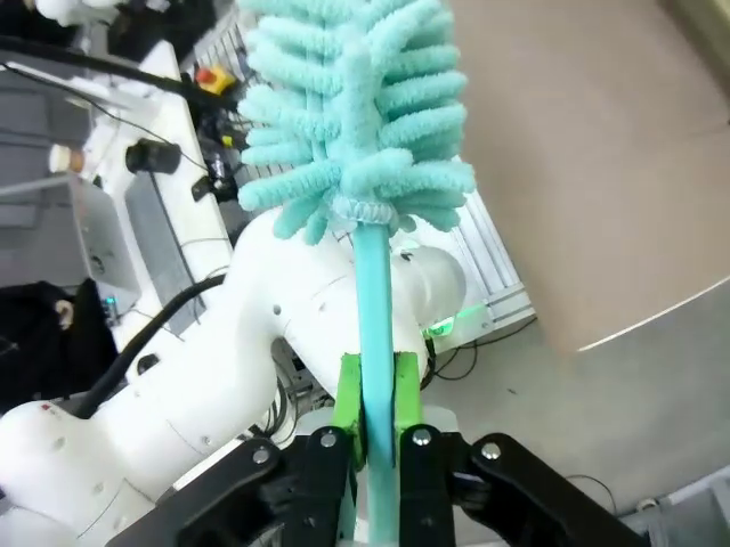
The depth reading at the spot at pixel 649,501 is 1114 millimeters.
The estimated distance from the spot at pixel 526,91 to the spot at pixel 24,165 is 3551 millimeters.
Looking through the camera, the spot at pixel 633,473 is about 1173 millimeters away.
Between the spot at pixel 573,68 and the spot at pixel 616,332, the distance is 372 millimeters.
